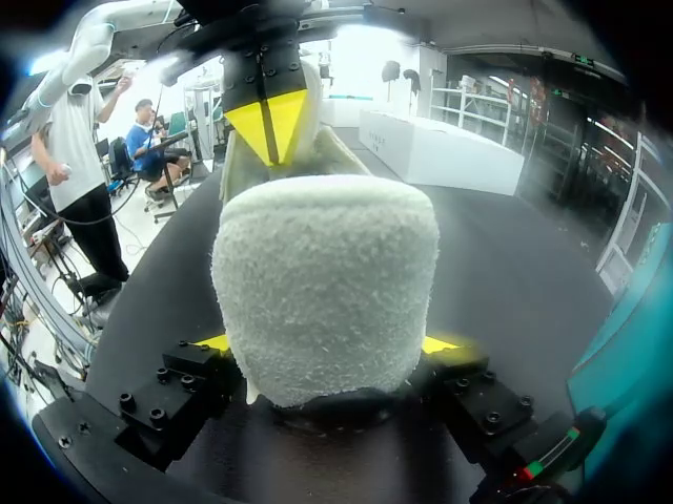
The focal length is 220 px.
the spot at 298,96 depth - 8.6 centimeters
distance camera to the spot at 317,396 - 6.3 centimeters
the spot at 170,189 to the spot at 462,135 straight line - 210.0 centimeters
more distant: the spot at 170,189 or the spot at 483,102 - the spot at 483,102
